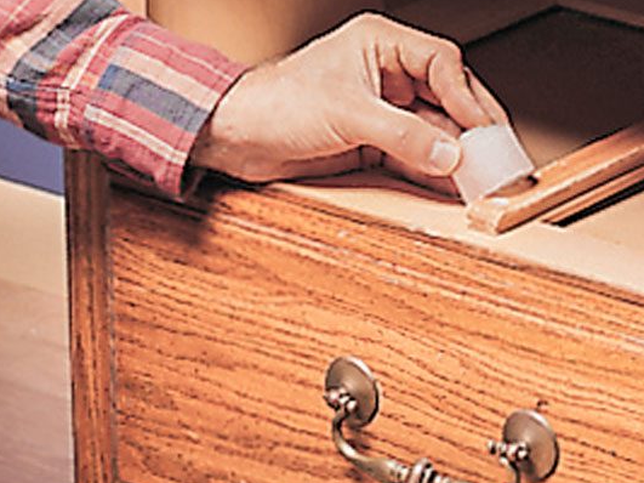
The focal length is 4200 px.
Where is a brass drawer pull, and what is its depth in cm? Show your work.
Position in the image: (421, 475)
Edges: (334, 416), (547, 477)
Size in the image = sqrt((547 - 334)^2 + (477 - 416)^2) = 222 px
Real size ≈ 12.0 cm
Distance from the camera = focal length * real size / size in the image = 4200 * 12.0 / 222 = 227.0 cm
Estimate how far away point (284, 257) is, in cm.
231.2
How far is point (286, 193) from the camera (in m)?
2.32
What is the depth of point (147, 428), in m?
2.43
